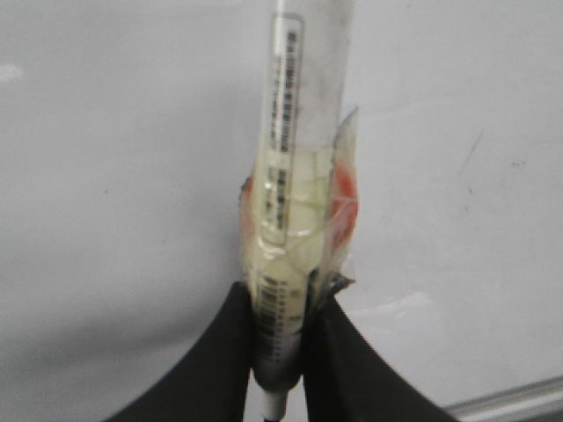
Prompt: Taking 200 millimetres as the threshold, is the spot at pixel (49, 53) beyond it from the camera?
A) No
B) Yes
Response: A)

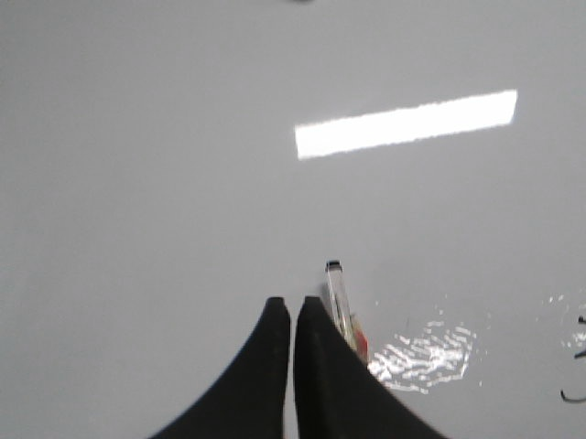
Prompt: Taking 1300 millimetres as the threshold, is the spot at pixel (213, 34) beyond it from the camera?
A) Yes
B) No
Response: B)

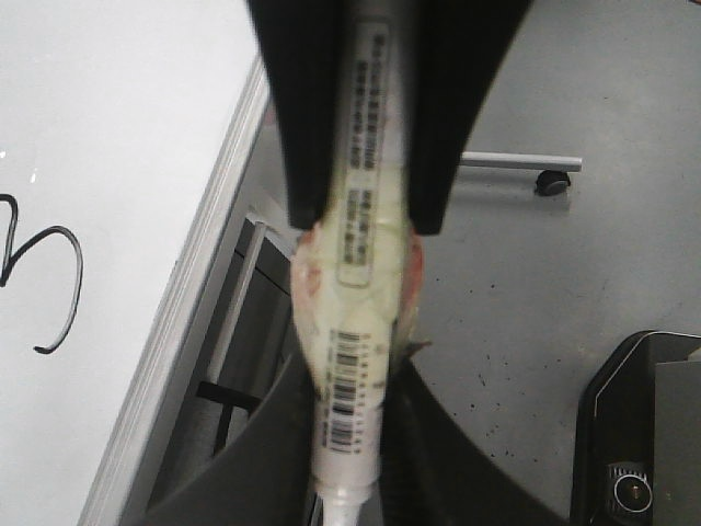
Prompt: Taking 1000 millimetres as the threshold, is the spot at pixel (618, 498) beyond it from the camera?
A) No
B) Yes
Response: A)

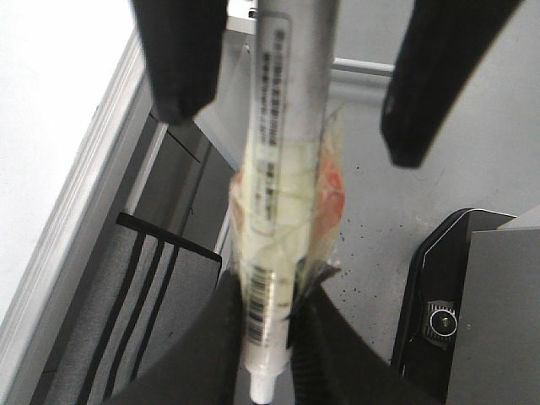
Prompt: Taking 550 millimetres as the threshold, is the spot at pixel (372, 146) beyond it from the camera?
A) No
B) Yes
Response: B)

